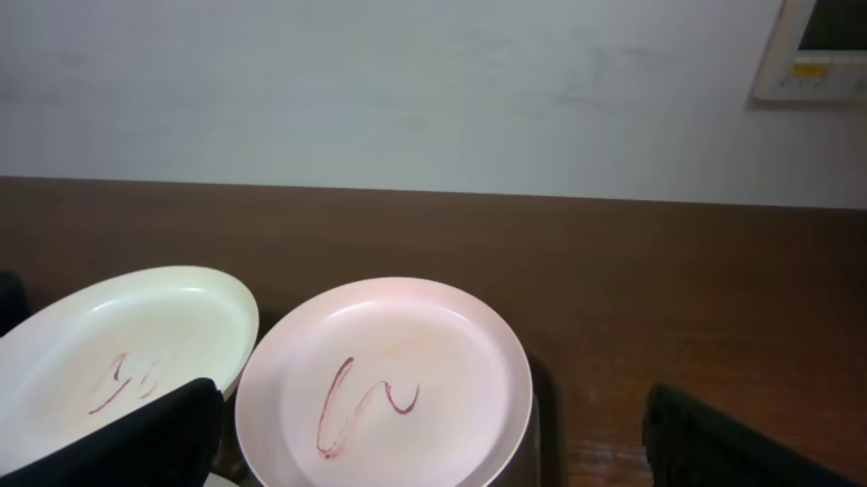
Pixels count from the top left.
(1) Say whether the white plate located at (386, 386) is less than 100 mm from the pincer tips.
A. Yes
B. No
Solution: B. No
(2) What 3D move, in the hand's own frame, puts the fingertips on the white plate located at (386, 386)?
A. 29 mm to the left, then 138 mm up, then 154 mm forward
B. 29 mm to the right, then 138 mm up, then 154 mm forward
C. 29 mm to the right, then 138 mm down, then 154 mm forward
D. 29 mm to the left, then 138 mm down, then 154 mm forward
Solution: D. 29 mm to the left, then 138 mm down, then 154 mm forward
